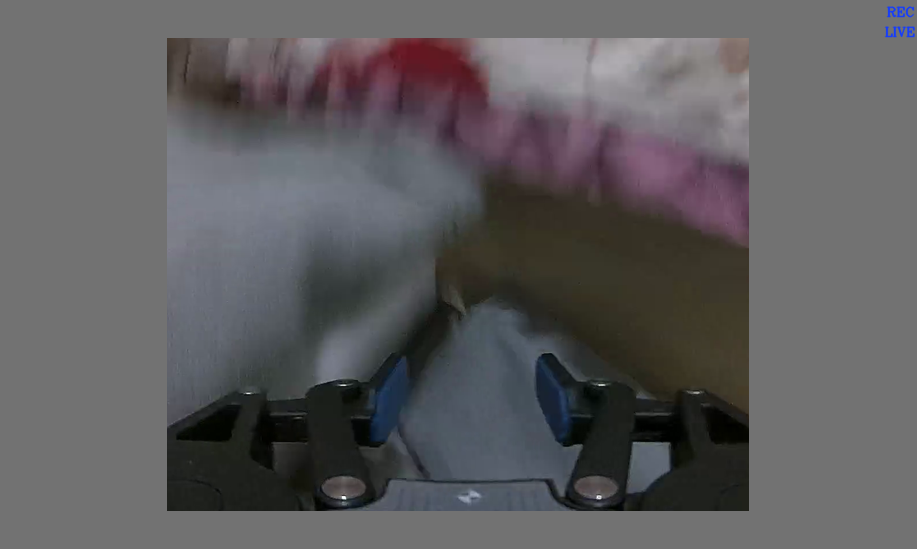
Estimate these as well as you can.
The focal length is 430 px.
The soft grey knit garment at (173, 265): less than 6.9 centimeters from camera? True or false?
false
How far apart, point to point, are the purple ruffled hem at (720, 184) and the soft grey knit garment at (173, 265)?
30.9 centimeters or so.
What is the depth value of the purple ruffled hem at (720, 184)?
Somewhere near 24.8 centimeters.
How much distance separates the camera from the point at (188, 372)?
11.2 centimeters.
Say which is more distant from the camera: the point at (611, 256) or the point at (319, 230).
The point at (611, 256) is the more distant one.
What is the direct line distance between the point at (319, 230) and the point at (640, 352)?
30.5 centimeters or so.
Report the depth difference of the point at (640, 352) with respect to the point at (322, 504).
by 29.8 centimeters
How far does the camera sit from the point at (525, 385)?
32.6 centimeters, roughly.
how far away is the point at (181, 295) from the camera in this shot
11.5 centimeters or so.
